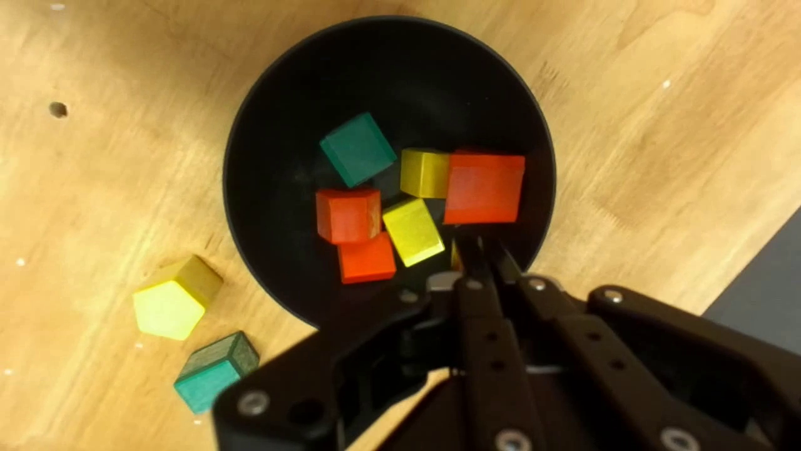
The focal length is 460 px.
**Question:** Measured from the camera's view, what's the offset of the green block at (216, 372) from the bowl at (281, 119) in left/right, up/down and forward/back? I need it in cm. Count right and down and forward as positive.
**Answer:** (-5.1, 15.0, 3.7)

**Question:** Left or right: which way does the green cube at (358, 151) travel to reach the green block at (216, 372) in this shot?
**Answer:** left

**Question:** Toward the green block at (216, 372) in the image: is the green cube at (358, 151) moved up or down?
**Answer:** down

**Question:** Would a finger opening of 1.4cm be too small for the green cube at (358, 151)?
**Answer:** yes

